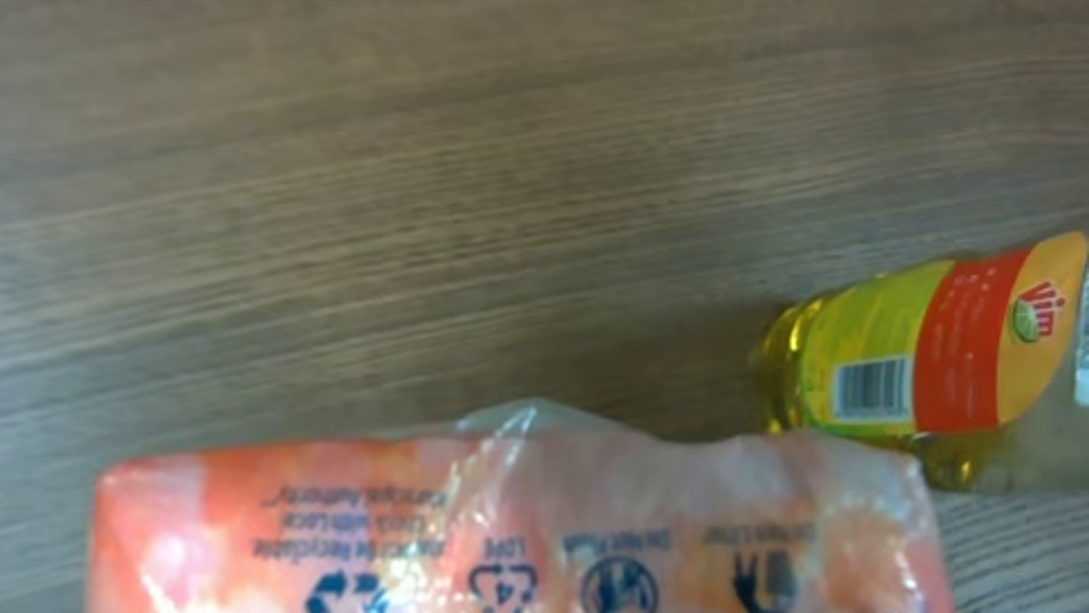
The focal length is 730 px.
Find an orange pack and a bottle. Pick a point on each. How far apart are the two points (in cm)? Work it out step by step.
Orange pack: pixel (542, 611), depth ≈ 5.7 cm
Bottle: pixel (1029, 365), depth ≈ 14.3 cm
Gap in the image plane ≈ 10.1 cm
Depth gap = 14.3 - 5.7 = 8.6 cm
Straight-line distance = √(gap in the image plane² + depth gap²) = √(10.1² + 8.6²) = 13.3 cm
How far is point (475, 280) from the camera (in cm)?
23.4
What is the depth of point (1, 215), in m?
0.212
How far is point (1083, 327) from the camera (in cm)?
13.3
